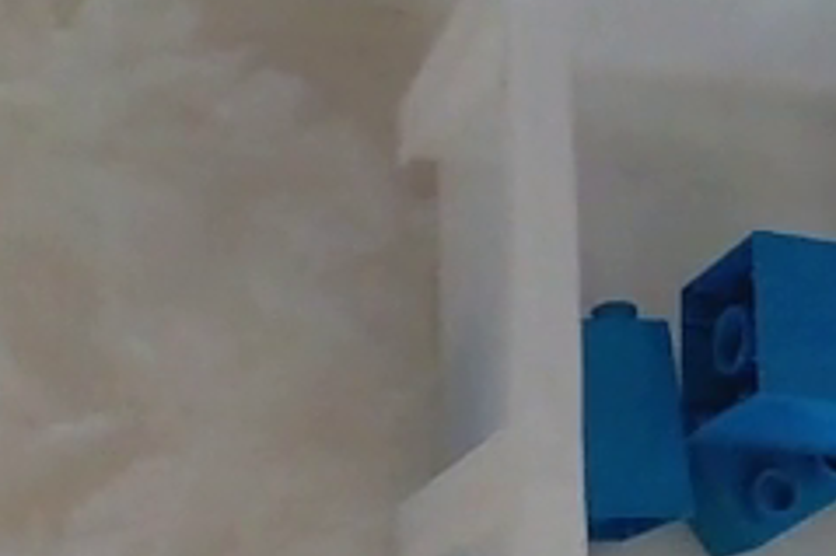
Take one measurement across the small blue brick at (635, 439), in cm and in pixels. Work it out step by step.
True size ≈ 4.4 cm
Endpoints: (628, 304), (640, 531)
Size in the image = √((640 − 628)² + (531 − 304)²) = 227 px
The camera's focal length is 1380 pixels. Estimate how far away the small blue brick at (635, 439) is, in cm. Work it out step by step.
Depth = focal length × true size ÷ size in the image = 1380 × 4.4 ÷ 227 = 26.7 cm
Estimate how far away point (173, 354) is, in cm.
28.8
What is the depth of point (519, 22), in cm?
23.2
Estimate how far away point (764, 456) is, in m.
0.27
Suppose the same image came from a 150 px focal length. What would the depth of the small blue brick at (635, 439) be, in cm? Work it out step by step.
Depth = focal length × true size ÷ size in the image = 150 × 4.4 ÷ 227 = 2.9 cm
